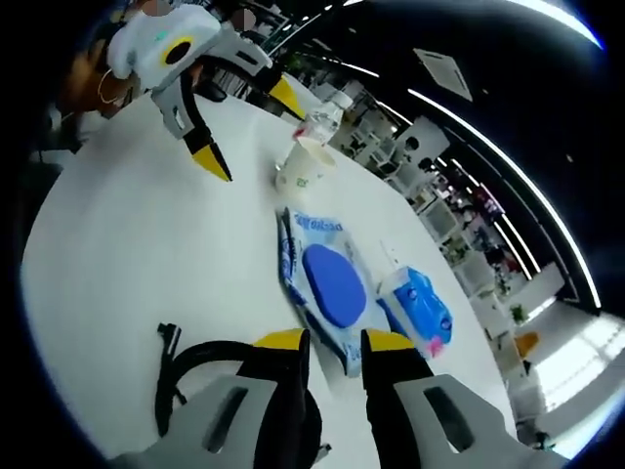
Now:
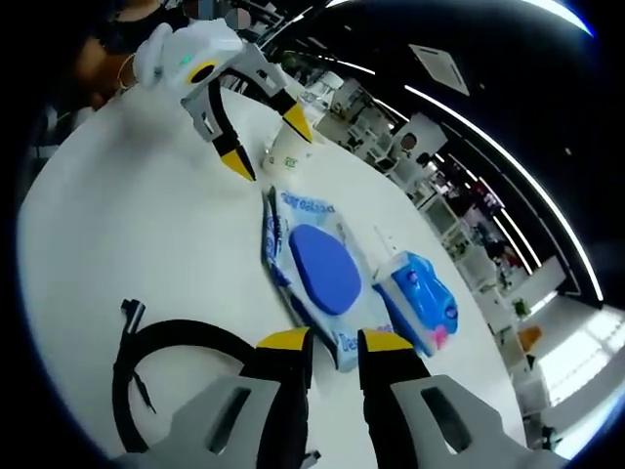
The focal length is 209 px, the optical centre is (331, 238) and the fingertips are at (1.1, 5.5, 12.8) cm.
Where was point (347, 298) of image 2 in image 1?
[354, 312]
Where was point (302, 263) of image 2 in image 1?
[314, 281]
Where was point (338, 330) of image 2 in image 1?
[347, 342]
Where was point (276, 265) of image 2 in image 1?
[293, 284]
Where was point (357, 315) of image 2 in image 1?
[363, 327]
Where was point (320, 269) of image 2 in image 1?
[331, 286]
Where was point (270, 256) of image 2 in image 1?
[287, 277]
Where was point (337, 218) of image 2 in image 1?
[345, 236]
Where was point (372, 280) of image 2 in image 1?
[376, 295]
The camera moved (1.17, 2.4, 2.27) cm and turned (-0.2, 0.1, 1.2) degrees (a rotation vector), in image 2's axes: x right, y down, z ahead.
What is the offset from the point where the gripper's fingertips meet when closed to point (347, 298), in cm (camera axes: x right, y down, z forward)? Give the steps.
In image 1: (354, 312)
Lens distortion: too large to triangulate
Depth ≈ 21.2 cm
Right of the camera ≈ 1.6 cm
Down from the camera ≈ 6.3 cm
Offset = (right, down, depth) − fingertips = (1.6, 6.3, 21.2) − (1.1, 5.5, 12.8) = (0.5, 0.8, 8.4) cm
If I closed now, would that point be between the fingertips? no
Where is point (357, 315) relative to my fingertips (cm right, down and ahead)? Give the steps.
In image 1: (363, 327)
Lens distortion: too large to triangulate
Depth ≈ 20.7 cm
Right of the camera ≈ 2.7 cm
Down from the camera ≈ 8.1 cm
Offset = (right, down, depth) − fingertips = (2.7, 8.1, 20.7) − (1.1, 5.5, 12.8) = (1.6, 2.6, 7.9) cm
If I closed now, would that point be between the fingertips? no
